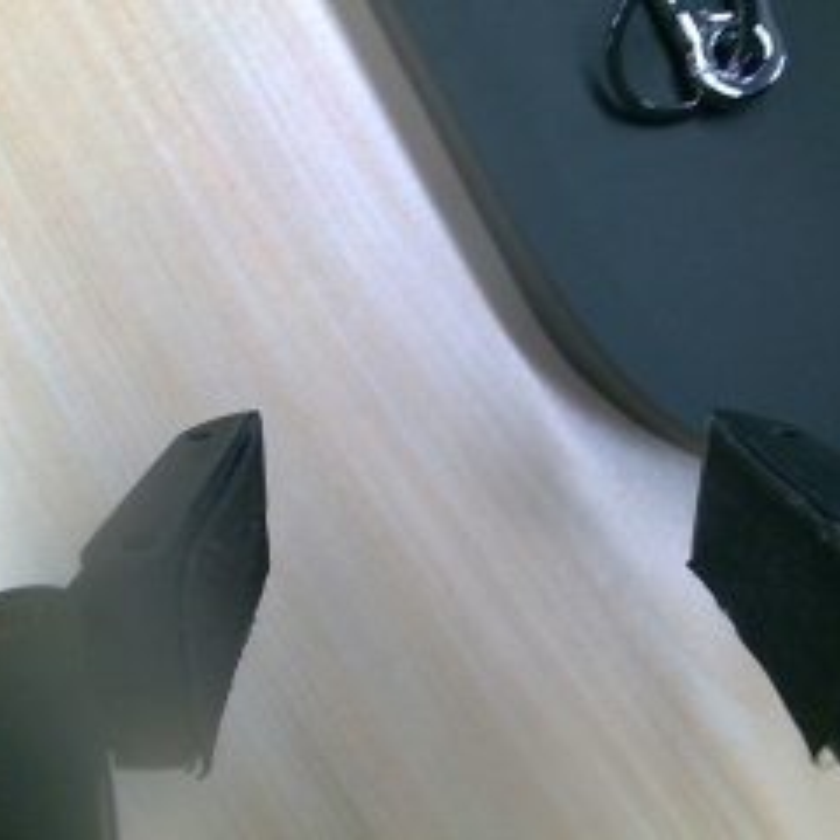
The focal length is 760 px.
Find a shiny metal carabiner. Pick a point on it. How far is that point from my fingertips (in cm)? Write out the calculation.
Where the fingertips would meet: at (475, 463), depth ≈ 11.2 cm
Shiny metal carabiner: at (722, 43), depth ≈ 15.7 cm
Forward = object depth − fingertip depth = 15.7 − 11.2 = 4.5 cm
Right of the fingertips ≈ 5.5 cm
Down from the fingertips ≈ -8.5 cm
Straight-line distance = √(forward² + right² + down²) = √(4.5² + 5.5² + (-8.5)²) = 11.1 cm
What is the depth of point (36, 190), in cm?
16.1
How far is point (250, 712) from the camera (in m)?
0.164
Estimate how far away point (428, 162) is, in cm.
16.1
